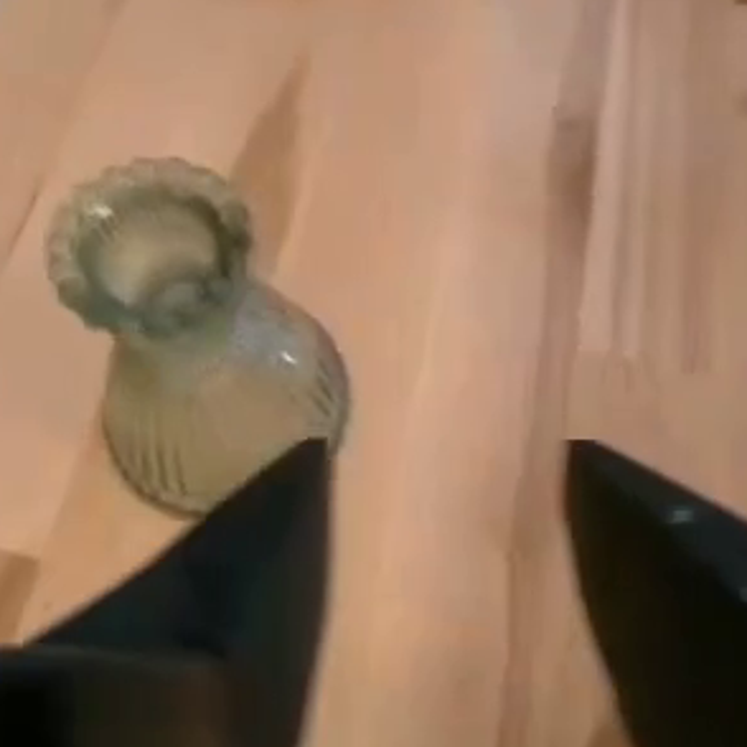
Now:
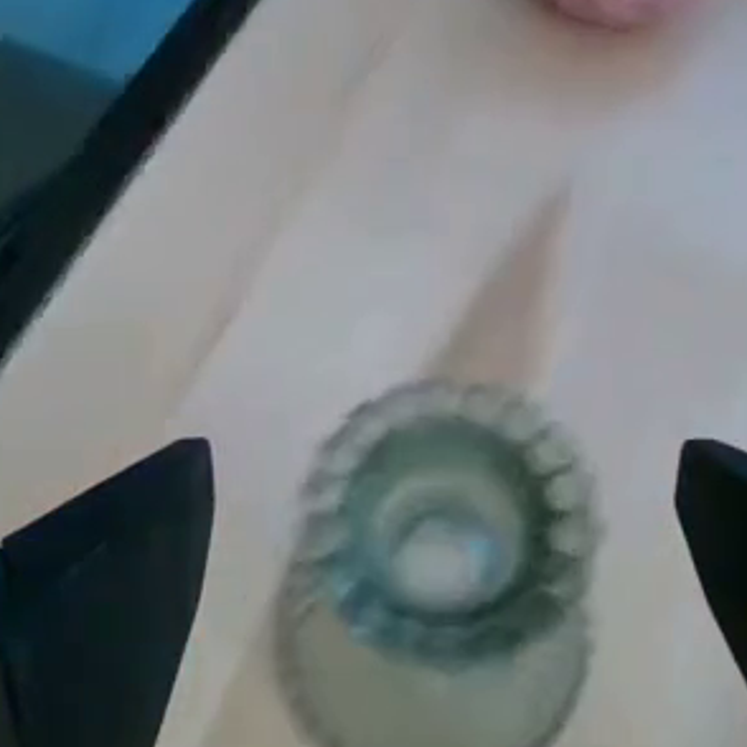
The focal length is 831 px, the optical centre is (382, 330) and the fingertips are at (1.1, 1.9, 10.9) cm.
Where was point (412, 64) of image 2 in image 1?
out of view
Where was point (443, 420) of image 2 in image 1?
[148, 189]
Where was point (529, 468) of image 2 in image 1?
[216, 212]
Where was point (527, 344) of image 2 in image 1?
[289, 176]
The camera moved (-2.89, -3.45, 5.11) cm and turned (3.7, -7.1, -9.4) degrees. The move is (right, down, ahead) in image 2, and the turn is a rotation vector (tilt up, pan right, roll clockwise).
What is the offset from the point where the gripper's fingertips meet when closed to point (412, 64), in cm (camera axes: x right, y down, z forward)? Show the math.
Same point in image 1: out of view, so can't triangulate
Depth by eye ≈ 26.5 cm
Right of the camera = (x − centre x) × depth / focal length = (412 − 382) × 26.5 / 831 = 1.0 cm
Down from the camera = (y − centre y) × depth / focal length = (64 − 330) × 26.5 / 831 = -8.5 cm
Offset = (right, down, depth) − fingertips = (1.0, -8.5, 26.5) − (1.1, 1.9, 10.9) = (-0.1, -10.4, 15.6) cm
Between the fingers? no
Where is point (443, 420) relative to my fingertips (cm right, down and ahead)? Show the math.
Same point in image 1: (148, 189)
Lens distortion: small
Corrected for the turn = (148, 189) rotated by (-3.7, 7.1, 9.4) degrees = (278, 220)
Parallax in y = 220 − 420 = -200 px
Pixels from centre = 220 − 330 = -110 px
Depth = (focal length × move down − pixels from centre × move ahead) / parallax = (831 × (-3.45) − (-110) × 5.11) / (-200) = (-2866.95 − (-562.1)) / (-200) = -2304.85 / (-200) = 11.5 cm
Right of the camera = (x − centre x) × depth / focal length = (443 − 382) × 11.5 / 831 = 0.8 cm
Down from the camera = (y − centre y) × depth / focal length = (420 − 330) × 11.5 / 831 = 1.2 cm
Offset = (right, down, depth) − fingertips = (0.8, 1.2, 11.5) − (1.1, 1.9, 10.9) = (-0.3, -0.7, 0.6) cm
Between the fingers? maybe
